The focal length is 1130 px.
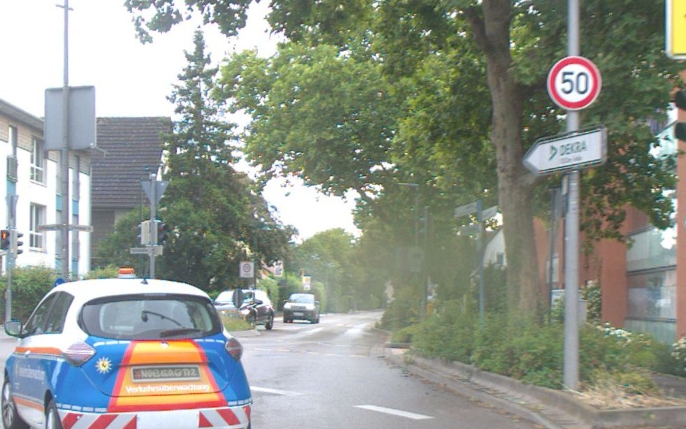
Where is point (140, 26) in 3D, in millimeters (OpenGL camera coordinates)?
(-2904, 2557, -16377)

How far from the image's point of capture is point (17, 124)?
158 feet

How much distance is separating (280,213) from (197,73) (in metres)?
9.21

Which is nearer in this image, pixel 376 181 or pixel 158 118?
pixel 376 181

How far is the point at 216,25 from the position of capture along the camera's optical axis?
693 inches

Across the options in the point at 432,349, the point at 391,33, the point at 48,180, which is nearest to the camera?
the point at 432,349

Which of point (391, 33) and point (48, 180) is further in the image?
point (48, 180)

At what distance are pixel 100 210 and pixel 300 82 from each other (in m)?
26.7

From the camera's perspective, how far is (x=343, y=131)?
139 feet

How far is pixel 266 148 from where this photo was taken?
151ft

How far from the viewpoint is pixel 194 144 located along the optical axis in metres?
65.4

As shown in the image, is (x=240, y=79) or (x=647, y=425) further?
(x=240, y=79)

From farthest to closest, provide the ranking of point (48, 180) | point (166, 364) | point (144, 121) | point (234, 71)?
1. point (144, 121)
2. point (48, 180)
3. point (234, 71)
4. point (166, 364)

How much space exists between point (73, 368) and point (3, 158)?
39629 mm

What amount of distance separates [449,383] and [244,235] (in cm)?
5087

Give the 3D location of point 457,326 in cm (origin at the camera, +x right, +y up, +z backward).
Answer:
(190, -176, -1853)

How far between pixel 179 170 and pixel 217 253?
259 inches

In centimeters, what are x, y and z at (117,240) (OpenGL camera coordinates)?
(-1260, -140, -6280)

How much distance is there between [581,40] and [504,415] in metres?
4.93

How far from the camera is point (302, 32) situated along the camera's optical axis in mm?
20511

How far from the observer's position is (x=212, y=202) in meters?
66.9

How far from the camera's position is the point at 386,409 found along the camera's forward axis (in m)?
13.3

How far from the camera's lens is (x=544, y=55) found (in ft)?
52.5
